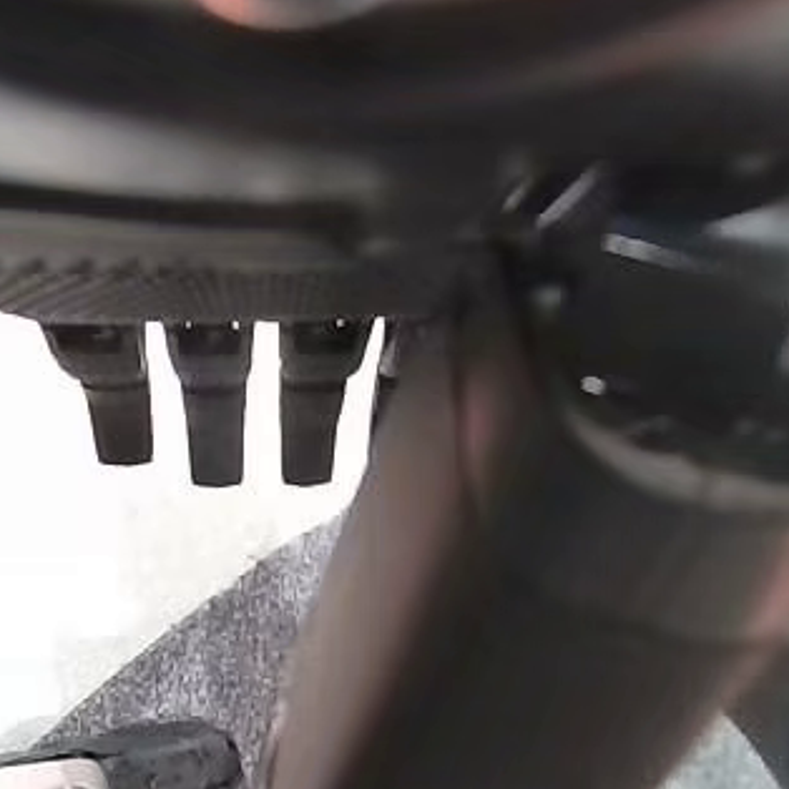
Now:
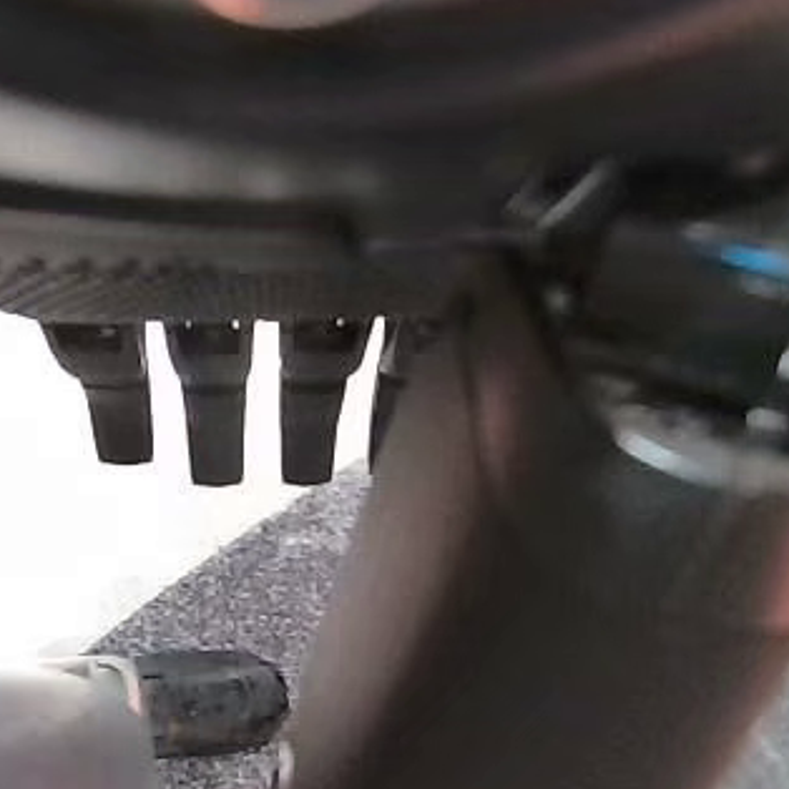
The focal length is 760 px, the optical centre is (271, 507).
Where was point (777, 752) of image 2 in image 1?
[680, 782]
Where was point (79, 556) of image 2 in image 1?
[42, 641]
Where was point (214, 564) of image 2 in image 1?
[168, 640]
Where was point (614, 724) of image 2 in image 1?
on the gripper
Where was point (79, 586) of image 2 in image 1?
[43, 669]
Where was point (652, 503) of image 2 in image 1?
on the gripper
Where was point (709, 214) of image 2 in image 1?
on the gripper
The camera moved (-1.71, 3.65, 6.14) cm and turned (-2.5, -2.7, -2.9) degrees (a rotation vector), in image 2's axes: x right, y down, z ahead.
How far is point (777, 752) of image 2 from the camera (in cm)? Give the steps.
Match in image 1: (680, 782)
Lens distortion: small
Corrected for the turn = (680, 782) rotated by (2.5, 2.7, 2.9) degrees = (707, 773)
Parallax in x = 707 - 777 = -70 px
Pixels from centre = 707 - 271 = 436 px
Depth = (focal length * move right - pixels from centre * move ahead) / parallax = (760 * (-1.71) - 436 * 6.14) / (-70) = (-1299.6 - 2677.04) / (-70) = -3976.64 / (-70) = 56.8 cm
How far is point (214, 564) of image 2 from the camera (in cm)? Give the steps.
Match in image 1: (168, 640)
Lens distortion: small
Corrected for the turn = (168, 640) rotated by (2.5, 2.7, 2.9) degrees = (199, 601)
Parallax in y = 601 - 564 = 37 px
Pixels from centre = 601 - 507 = 94 px
Depth = (focal length * move down - pixels from centre * move ahead) / parallax = (760 * 3.65 - 94 * 6.14) / 37 = (2774 - 577.16) / 37 = 2196.84 / 37 = 59.4 cm
